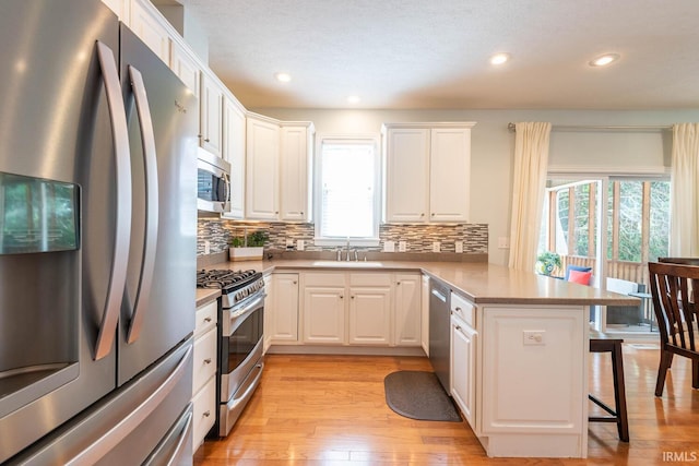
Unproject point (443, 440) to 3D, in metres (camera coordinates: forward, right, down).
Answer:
(1.90, 0.55, 1.21)

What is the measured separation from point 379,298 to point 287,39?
2.31m

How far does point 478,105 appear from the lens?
11.7ft

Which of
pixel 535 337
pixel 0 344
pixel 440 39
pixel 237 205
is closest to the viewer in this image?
pixel 0 344

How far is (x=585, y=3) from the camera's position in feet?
6.63

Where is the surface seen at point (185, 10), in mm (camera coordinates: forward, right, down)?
(2113, -1068, -1448)

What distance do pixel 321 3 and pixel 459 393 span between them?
8.46 feet

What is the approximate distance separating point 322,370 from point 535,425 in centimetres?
166

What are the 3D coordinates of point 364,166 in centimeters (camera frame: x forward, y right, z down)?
(373, 17, -77)

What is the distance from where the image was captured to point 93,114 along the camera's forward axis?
681 mm

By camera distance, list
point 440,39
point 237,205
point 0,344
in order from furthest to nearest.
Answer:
point 237,205, point 440,39, point 0,344

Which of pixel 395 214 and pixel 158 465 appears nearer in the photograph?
pixel 158 465

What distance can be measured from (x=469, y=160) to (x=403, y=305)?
1.63m

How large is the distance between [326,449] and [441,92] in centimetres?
318

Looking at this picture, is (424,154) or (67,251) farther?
(424,154)

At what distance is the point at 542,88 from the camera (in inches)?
125

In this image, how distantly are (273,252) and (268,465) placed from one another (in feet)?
7.37

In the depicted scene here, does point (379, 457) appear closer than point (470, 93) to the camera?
Yes

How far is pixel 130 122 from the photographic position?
0.82m

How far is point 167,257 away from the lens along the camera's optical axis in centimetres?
104

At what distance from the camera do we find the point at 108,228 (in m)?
0.73

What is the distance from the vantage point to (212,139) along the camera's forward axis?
2.47 m

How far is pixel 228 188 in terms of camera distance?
2492mm
